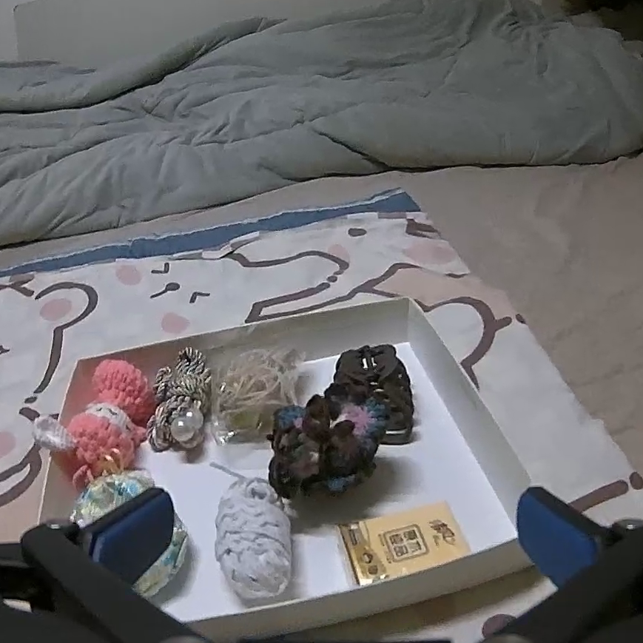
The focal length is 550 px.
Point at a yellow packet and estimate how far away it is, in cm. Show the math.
Pixel: (402, 547)
Edge pixels: (347, 556), (460, 530)
Span in the image = √((460 - 347)² + (556 - 530)²) = 116 px
Real span ≈ 7.1 cm
Distance from the camera = focal length × real span / span in the image = 550 × 7.1 / 116 = 33.7 cm
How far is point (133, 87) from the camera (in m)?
1.013
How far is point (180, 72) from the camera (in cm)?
103.6
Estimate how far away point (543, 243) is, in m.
0.716
